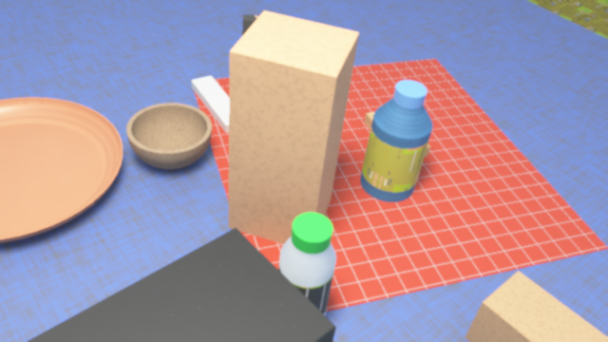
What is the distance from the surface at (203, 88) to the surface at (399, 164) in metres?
approximately 0.278 m
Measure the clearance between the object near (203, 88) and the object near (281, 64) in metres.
approximately 0.087 m
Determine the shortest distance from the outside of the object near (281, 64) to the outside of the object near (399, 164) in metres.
approximately 0.043 m
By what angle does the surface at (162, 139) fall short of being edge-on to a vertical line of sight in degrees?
approximately 50°
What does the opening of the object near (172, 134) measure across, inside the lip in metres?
approximately 0.078 m
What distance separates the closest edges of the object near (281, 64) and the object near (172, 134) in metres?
approximately 0.054 m
